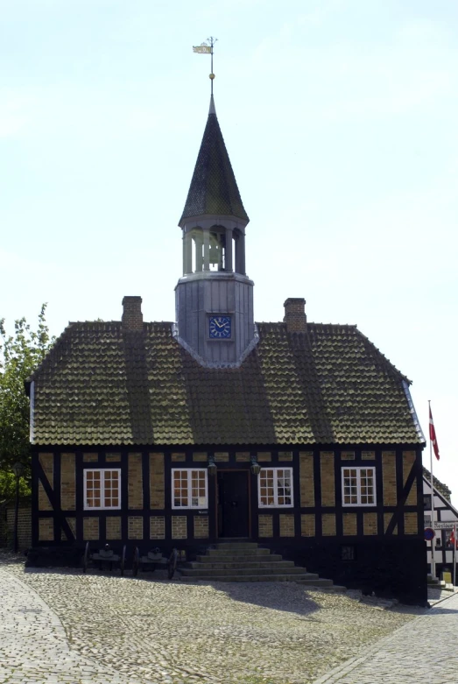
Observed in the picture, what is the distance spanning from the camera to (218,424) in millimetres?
28094

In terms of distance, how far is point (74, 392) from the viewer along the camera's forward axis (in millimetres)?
28125

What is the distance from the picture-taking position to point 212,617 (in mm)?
17750

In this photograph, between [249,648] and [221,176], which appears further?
[221,176]

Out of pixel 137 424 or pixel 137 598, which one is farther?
pixel 137 424

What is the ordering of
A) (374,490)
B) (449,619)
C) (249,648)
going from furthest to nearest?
(374,490), (449,619), (249,648)

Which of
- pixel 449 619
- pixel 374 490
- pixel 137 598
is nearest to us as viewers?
pixel 137 598

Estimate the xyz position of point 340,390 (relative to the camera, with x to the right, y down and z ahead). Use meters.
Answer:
(3.45, 1.49, 30.06)

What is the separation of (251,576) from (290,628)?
8110mm

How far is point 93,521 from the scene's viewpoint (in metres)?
26.8

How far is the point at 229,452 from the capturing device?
91.1 feet

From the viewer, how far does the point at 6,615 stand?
622 inches

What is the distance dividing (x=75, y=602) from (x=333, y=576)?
37.6 ft

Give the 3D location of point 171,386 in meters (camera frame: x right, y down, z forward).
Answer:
(-1.73, 1.34, 29.06)

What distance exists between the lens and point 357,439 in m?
28.4

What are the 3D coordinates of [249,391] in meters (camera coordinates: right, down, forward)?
(0.61, 1.49, 29.44)

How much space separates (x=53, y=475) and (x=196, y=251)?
29.2 feet

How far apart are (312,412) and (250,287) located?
4.89 meters

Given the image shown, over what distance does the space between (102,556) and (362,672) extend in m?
12.9

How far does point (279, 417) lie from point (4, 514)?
1443 cm

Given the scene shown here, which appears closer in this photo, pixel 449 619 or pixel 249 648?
pixel 249 648

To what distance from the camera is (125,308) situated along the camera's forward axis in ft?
101

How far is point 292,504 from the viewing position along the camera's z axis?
28047 mm
